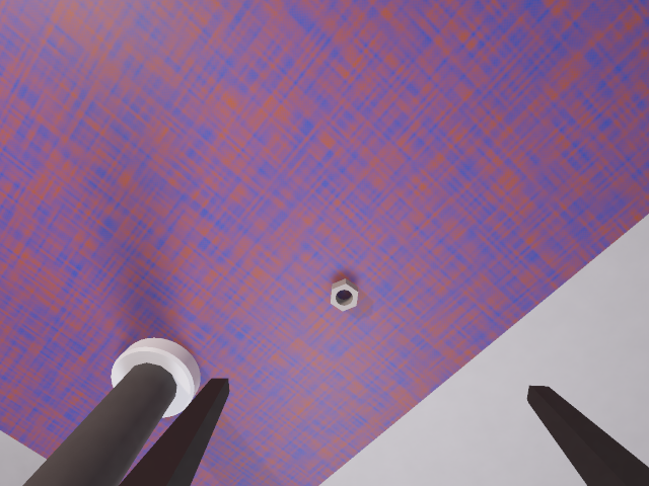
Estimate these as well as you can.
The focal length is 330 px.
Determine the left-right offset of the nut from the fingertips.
left: 0.3 cm
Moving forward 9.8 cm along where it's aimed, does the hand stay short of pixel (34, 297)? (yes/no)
yes
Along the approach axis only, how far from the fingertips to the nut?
23.1 cm
